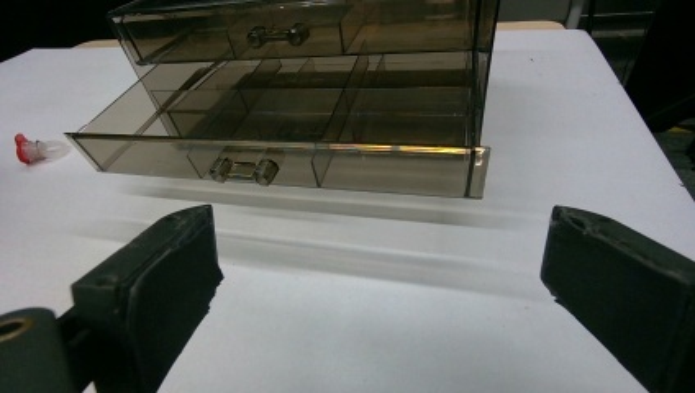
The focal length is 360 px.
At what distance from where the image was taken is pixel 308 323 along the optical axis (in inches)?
6.40

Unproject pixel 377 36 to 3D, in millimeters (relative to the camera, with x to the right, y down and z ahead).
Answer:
(17, -86, 192)

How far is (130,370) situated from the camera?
0.058 meters

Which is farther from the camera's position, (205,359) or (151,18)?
(151,18)

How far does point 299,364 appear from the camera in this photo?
0.489ft

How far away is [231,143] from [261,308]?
0.081m

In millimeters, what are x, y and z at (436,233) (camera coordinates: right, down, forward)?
(49, 20, 193)

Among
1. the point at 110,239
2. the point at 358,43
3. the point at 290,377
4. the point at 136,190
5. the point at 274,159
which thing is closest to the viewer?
the point at 290,377

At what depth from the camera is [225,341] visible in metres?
0.161

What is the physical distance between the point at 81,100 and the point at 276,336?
0.418 m

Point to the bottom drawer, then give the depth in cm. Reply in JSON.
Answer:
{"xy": [281, 159], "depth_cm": 17.0}

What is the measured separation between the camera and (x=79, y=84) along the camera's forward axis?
0.457 metres

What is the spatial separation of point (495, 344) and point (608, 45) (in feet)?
6.709

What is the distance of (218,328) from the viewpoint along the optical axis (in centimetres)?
16.6

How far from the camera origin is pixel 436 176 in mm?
156

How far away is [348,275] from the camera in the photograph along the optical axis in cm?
17.9

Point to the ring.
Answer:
(33,148)

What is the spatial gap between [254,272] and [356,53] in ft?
0.438

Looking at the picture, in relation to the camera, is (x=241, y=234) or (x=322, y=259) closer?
(x=322, y=259)

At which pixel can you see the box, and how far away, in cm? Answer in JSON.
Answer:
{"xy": [328, 49], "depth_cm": 20.3}
